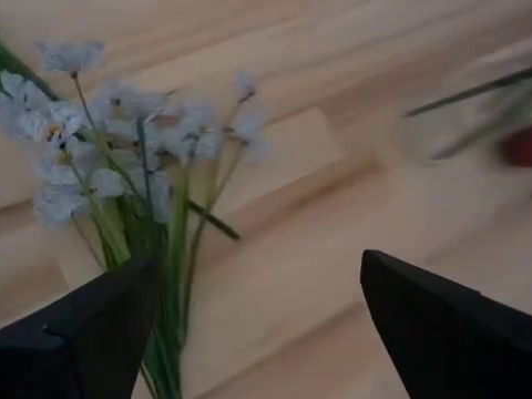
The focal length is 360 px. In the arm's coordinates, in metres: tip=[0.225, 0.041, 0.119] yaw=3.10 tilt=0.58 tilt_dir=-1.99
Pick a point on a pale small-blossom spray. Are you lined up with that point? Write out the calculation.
Pale small-blossom spray: at (113, 144)
Spot straight below the gripper: (200, 269)
Offset right in the image ≈ -0.058 m
Offset up in the image ≈ 0.080 m
Image right, in the arm's axes = (cos(yaw), sin(yaw)) = (cos(3.10), sin(3.10)) = (-0.999, 0.042)
Image up, in the arm's axes = (-sin(yaw), cos(yaw)) = (-0.042, -0.999)
Move = offset right × image right + offset up × image up = -0.058 × (-0.999, 0.042) + 0.080 × (-0.042, -0.999) = (0.055, -0.082) m
Goal = tip + move = (0.225, 0.041) + (0.055, -0.082) = (0.280, -0.041) m
Distance to move = √(0.055² + (-0.082)²) = 0.099 m
Lined up (within 0.02 m)? 0.099 ≥ 0.02, so no
